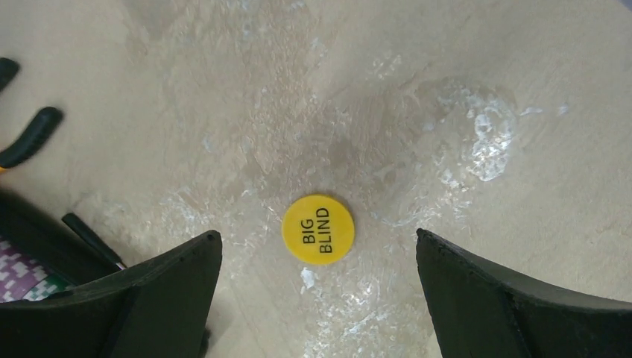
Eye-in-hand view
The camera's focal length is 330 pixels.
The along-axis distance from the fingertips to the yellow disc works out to 47 mm.
